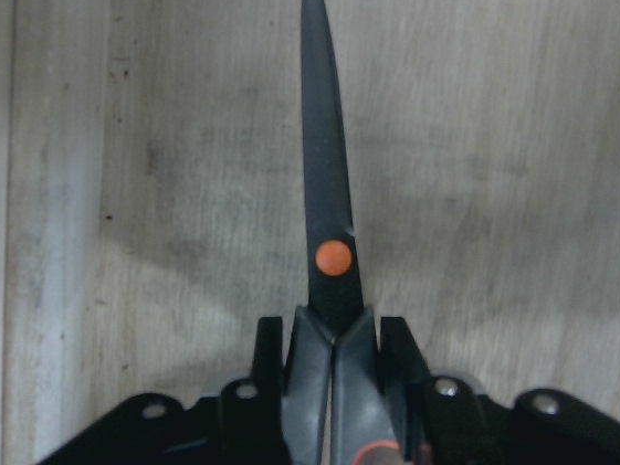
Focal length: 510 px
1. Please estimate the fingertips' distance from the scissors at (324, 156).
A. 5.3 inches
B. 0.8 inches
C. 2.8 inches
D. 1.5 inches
C. 2.8 inches
